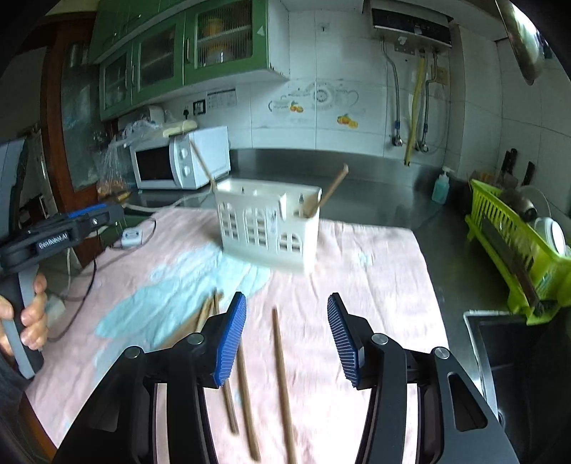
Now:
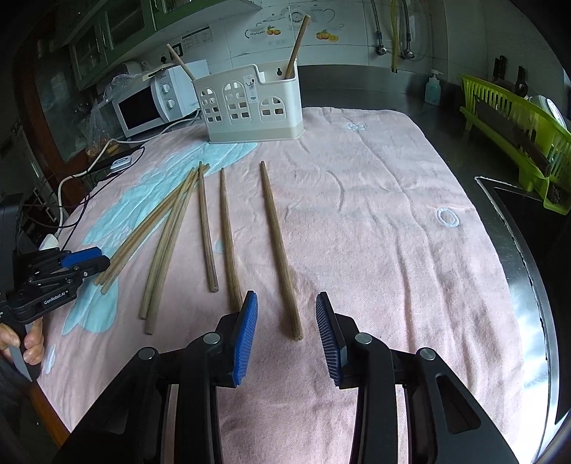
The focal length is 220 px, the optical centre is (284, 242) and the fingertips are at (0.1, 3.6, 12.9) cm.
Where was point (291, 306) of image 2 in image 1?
[292, 454]
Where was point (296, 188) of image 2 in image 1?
[304, 350]
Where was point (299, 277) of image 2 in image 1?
[300, 434]
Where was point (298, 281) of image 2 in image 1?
[299, 436]
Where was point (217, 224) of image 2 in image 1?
[235, 374]
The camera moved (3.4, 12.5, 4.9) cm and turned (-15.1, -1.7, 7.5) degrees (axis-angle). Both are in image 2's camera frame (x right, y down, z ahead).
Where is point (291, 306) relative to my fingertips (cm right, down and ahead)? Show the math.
In image 1: (292, 454)
Lens distortion: too large to triangulate
Estimated depth ≈ 15.0 cm
Right of the camera = (x - centre x) · depth / focal length = (291 - 284) · 15.0 / 220 = 0.5 cm
Down from the camera = (y - centre y) · depth / focal length = (306 - 242) · 15.0 / 220 = 4.4 cm
Offset = (right, down, depth) - fingertips = (0.5, 4.4, 15.0) - (0.1, 3.6, 12.9) = (0.4, 0.8, 2.1) cm
Between the fingers? no
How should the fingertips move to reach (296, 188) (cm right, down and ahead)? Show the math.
In image 1: (304, 350)
Lens distortion: too large to triangulate
Estimated depth ≈ 24.5 cm
Right of the camera ≈ 1.3 cm
Down from the camera ≈ -6.2 cm
Offset = (right, down, depth) - fingertips = (1.3, -6.2, 24.5) - (0.1, 3.6, 12.9) = (1.2, -9.8, 11.6) cm
Between the fingers? no
